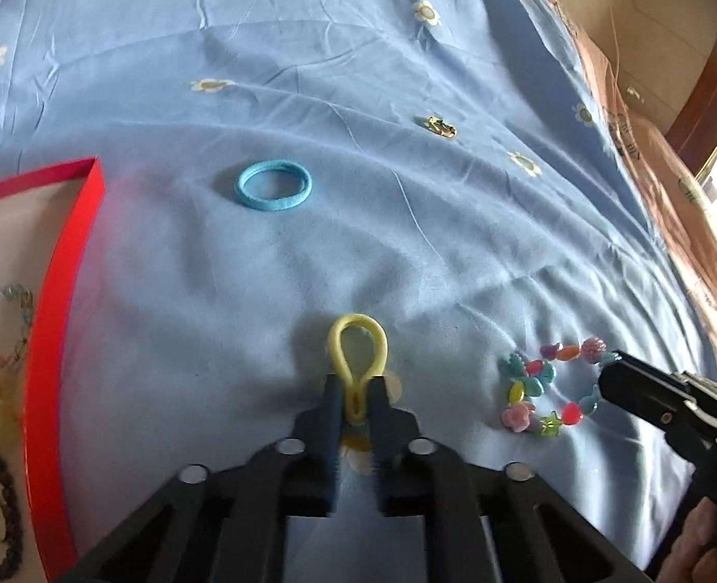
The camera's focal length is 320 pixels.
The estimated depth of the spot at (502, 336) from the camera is 152 millimeters.
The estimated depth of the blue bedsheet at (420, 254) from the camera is 170 millimeters.
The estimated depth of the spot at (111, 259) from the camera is 126 millimeters.
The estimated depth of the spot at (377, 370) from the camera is 122 millimeters.
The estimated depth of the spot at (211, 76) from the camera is 240 millimeters.
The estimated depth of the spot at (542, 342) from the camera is 156 millimeters.
